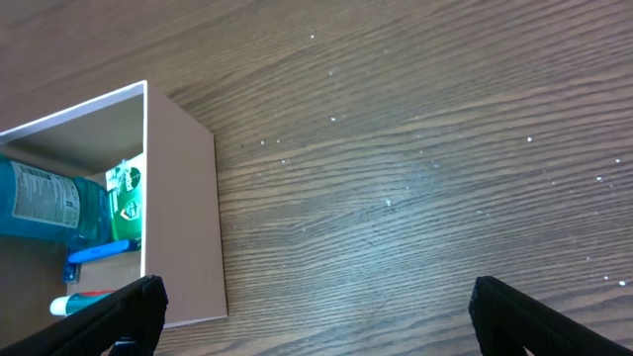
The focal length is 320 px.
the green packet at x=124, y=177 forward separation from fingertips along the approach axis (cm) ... 22
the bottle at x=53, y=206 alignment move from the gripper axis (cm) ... left by 24, down by 7
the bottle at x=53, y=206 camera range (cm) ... 29
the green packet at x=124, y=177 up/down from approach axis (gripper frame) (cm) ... down by 6
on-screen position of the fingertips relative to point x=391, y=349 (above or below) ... above
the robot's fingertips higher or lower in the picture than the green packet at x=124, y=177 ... lower
